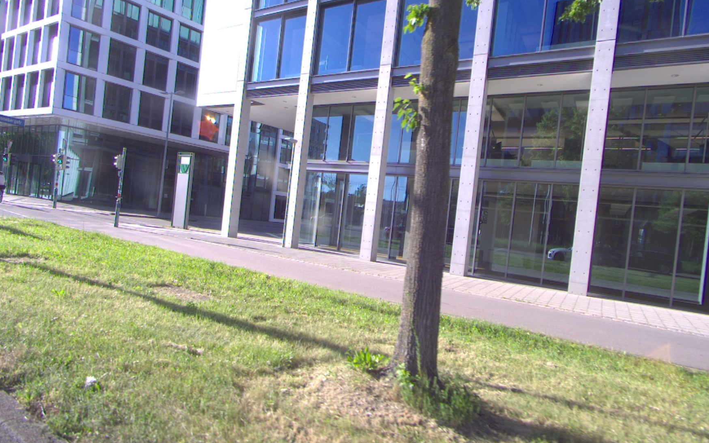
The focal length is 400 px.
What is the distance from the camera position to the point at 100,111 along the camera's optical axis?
33385mm

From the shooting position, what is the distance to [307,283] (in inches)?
366

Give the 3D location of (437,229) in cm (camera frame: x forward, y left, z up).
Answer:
(309, -64, -6)

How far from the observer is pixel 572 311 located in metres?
9.31

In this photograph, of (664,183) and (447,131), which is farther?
(664,183)

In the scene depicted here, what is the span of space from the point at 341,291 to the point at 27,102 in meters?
38.1

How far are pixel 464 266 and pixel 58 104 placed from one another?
109 feet

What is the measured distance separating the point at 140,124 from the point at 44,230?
25.6 m

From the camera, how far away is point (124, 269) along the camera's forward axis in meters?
7.19

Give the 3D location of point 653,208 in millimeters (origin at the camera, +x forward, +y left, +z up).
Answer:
(12595, -9575, 411)

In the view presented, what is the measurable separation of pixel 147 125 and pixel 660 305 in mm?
38008

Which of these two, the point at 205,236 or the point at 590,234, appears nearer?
the point at 590,234

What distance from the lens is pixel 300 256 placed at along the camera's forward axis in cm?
1486

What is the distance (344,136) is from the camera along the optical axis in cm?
2105

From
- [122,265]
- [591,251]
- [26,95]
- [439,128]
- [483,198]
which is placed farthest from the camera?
[26,95]

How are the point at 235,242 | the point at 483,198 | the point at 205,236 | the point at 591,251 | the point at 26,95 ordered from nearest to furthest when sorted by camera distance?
the point at 591,251
the point at 483,198
the point at 235,242
the point at 205,236
the point at 26,95

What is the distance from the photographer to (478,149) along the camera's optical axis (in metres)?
13.8

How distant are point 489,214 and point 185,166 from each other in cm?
1637

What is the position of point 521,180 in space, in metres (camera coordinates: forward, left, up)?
(14.78, -6.22, 1.45)

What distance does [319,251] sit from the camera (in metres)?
18.1

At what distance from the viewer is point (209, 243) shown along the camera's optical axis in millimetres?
16028

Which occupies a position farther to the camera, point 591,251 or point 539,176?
point 539,176

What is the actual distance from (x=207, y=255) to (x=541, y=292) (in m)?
10.3
